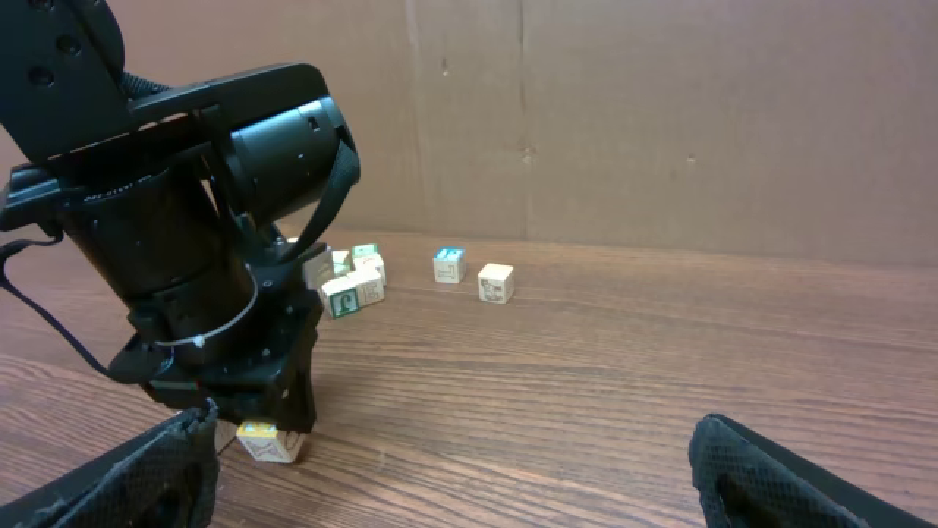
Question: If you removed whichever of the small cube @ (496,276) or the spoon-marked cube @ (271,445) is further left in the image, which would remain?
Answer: the small cube

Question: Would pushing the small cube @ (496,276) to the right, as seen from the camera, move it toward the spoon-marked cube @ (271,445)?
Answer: no

